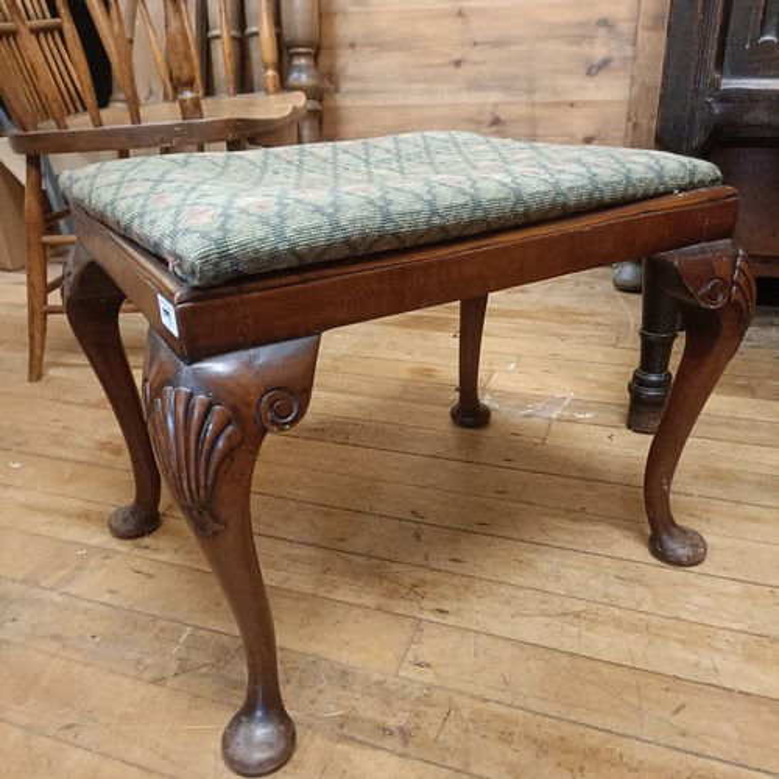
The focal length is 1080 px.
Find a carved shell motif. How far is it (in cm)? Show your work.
Location: (192, 449)
Edges: (181, 387), (206, 535)
Size in pixels = √((206 - 181)² + (535 - 387)²) = 150 px
True size ≈ 12.3 cm
Depth = focal length · true size / size in pixels = 1080 · 12.3 / 150 = 88.6 cm
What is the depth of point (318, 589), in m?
1.266
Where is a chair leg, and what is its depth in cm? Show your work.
Location: (697, 376)
Edges: (662, 560), (719, 242)
Size in pixels = √((719 - 662)² + (560 - 242)²) = 323 px
True size ≈ 34.4 cm
Depth = focal length · true size / size in pixels = 1080 · 34.4 / 323 = 115.0 cm
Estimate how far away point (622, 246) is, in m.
1.057
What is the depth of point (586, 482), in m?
1.463
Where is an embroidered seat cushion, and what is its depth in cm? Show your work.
Location: (356, 198)
Edges: (75, 203), (715, 170)
Size in pixels = √((715 - 75)² + (203 - 170)²) = 641 px
True size ≈ 57.6 cm
Depth = focal length · true size / size in pixels = 1080 · 57.6 / 641 = 97.0 cm
